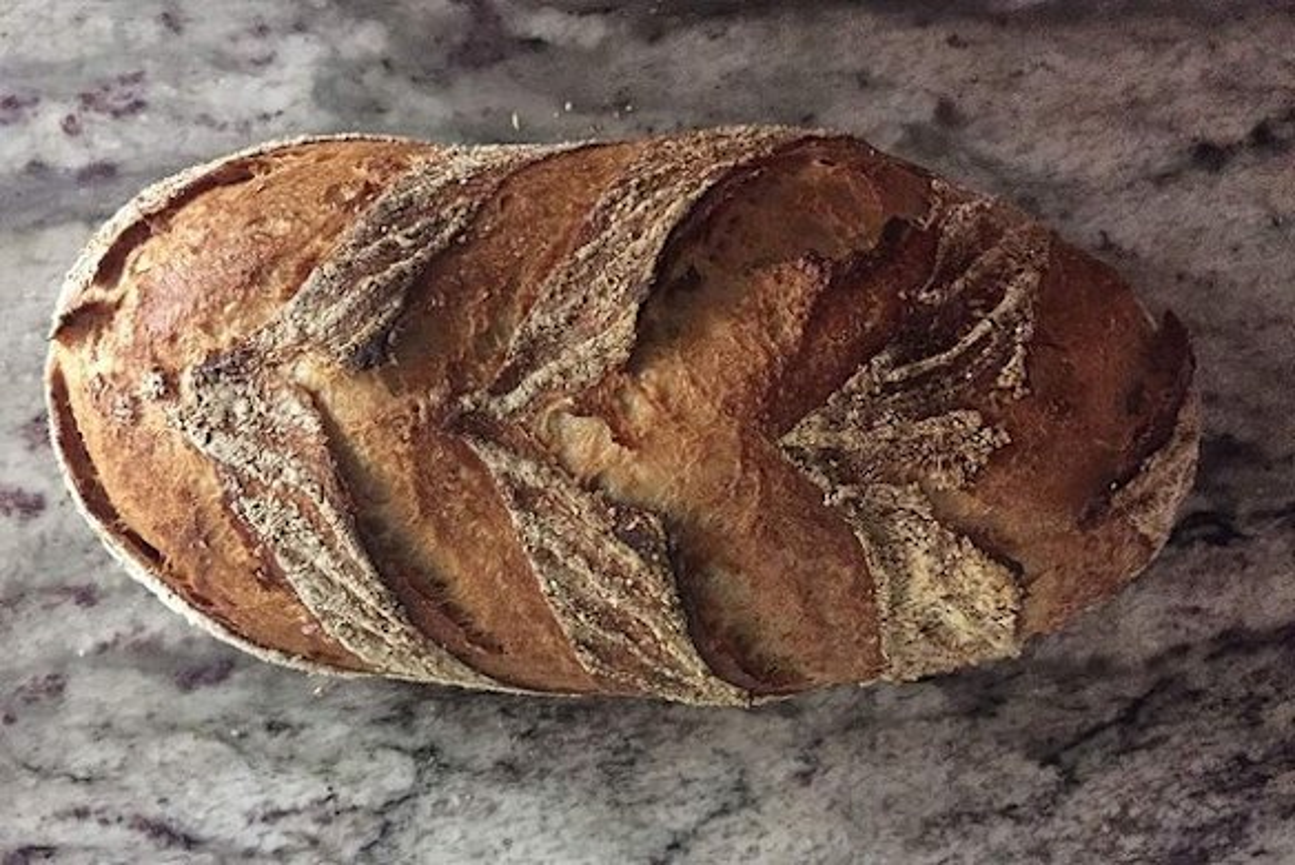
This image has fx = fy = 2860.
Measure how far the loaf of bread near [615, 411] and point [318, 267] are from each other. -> about 8.2 cm
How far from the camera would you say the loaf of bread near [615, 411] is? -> about 68.7 cm
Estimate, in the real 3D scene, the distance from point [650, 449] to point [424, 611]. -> about 7.4 cm
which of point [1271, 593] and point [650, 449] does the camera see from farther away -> point [1271, 593]
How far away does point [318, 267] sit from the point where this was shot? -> about 70.0 cm
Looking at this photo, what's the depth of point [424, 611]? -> about 71.3 cm
